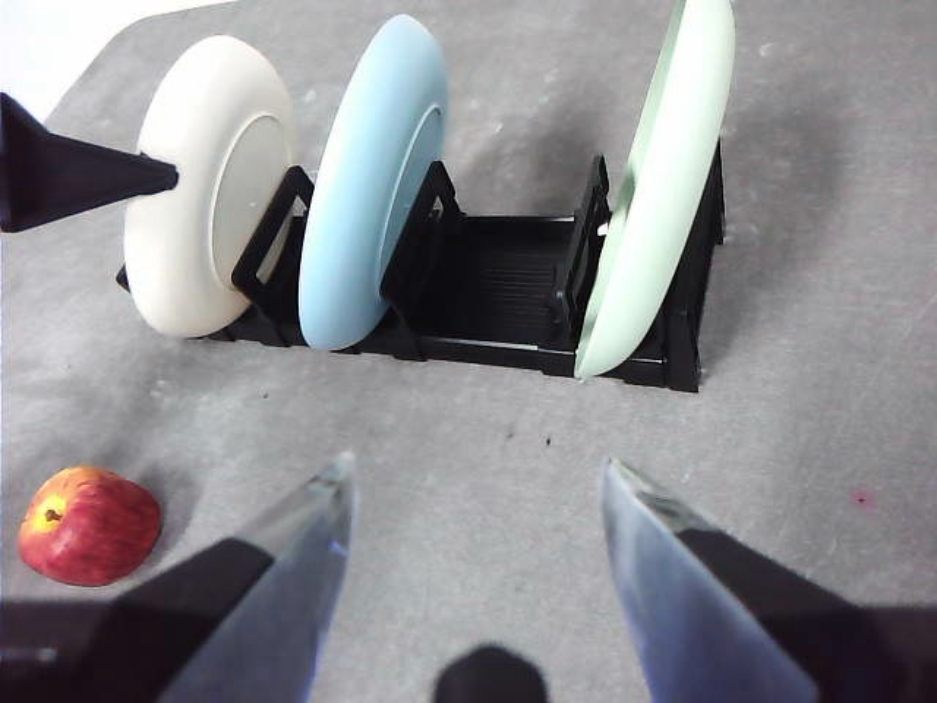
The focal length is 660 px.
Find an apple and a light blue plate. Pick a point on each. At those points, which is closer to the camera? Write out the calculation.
Apple: pixel (90, 527), depth ≈ 39.4 cm
Light blue plate: pixel (385, 139), depth ≈ 31.3 cm
Comparison: 31.3 < 39.4
Closer: light blue plate
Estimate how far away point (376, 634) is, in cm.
35.9
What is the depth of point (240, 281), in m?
0.44
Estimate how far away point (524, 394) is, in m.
0.41
